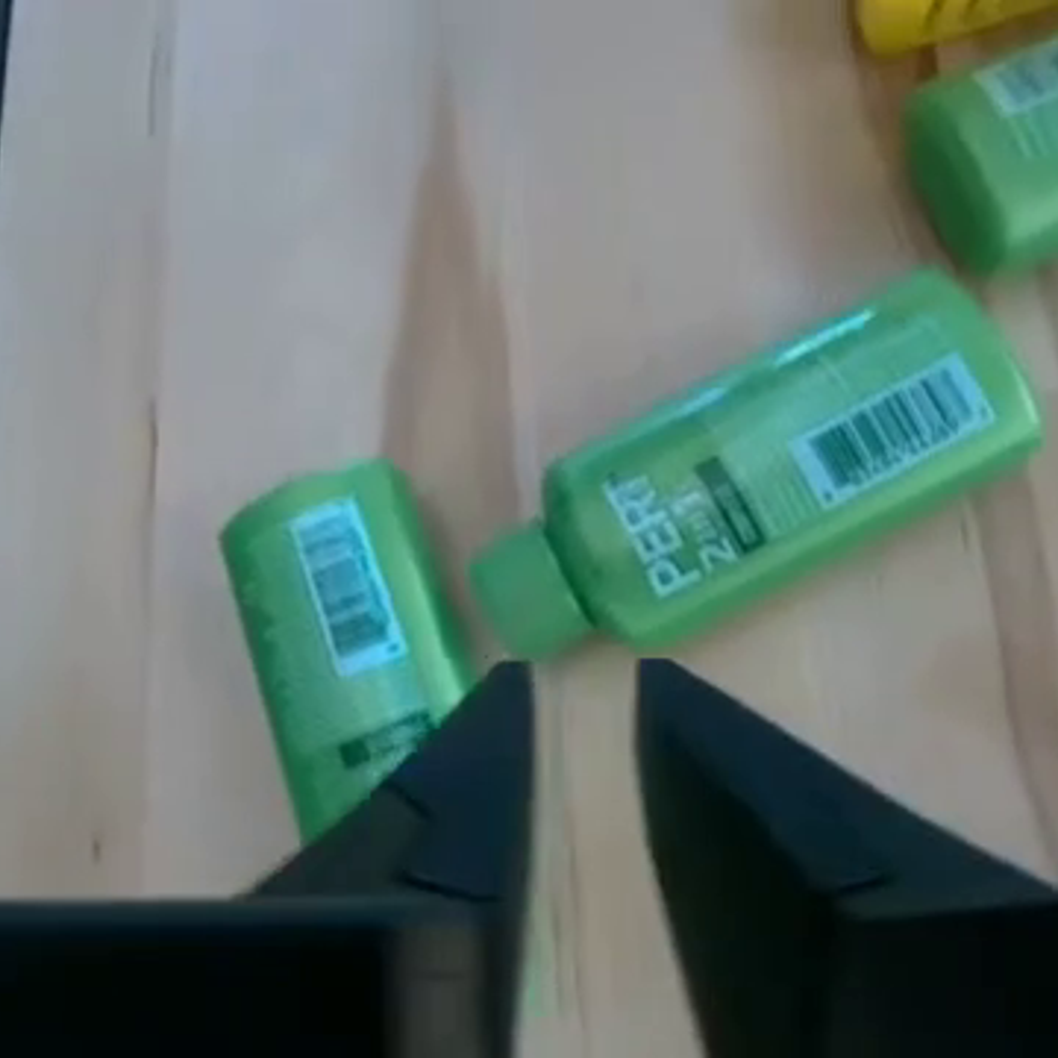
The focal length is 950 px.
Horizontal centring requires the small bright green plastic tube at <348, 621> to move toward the right.
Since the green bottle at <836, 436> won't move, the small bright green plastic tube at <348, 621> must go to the right in the image to meet it.
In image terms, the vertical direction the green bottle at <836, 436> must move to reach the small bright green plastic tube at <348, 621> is down.
